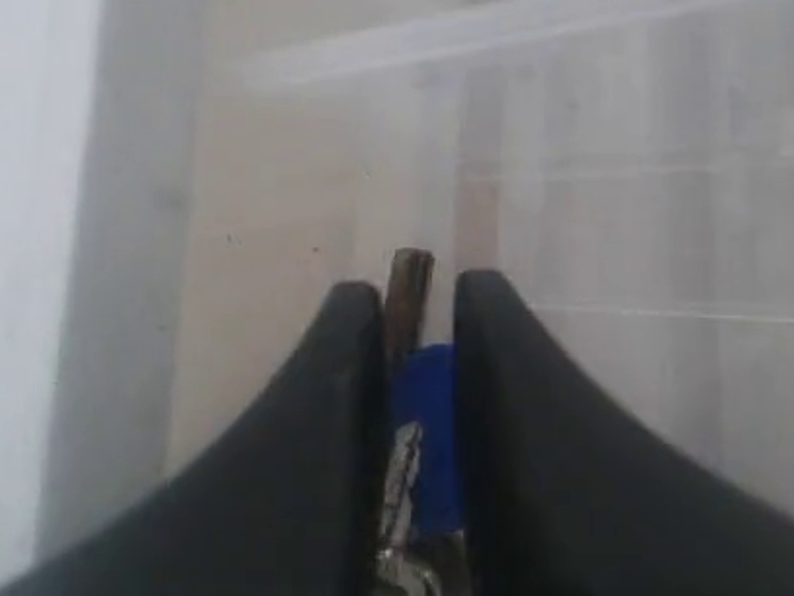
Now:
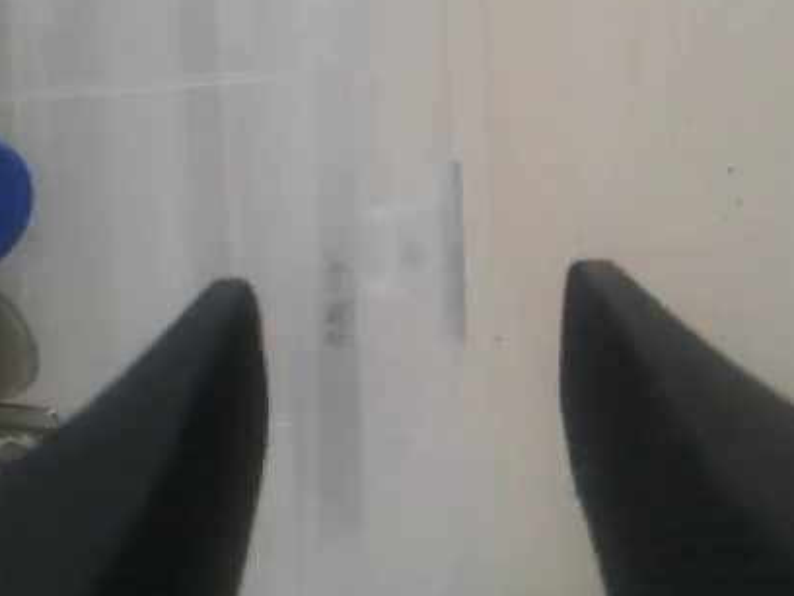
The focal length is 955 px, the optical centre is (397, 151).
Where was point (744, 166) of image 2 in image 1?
out of view
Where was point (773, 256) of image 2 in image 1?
out of view
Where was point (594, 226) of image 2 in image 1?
out of view
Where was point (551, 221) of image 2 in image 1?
out of view
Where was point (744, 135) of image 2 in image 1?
out of view
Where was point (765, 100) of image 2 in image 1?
out of view
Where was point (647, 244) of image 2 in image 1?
out of view
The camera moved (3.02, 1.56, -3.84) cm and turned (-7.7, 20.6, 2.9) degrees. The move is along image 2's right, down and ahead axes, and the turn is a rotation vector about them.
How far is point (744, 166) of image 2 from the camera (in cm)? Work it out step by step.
In image 1: out of view, so can't triangulate
Depth ≈ 28.0 cm
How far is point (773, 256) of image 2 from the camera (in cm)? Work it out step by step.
In image 1: out of view, so can't triangulate
Depth ≈ 27.5 cm
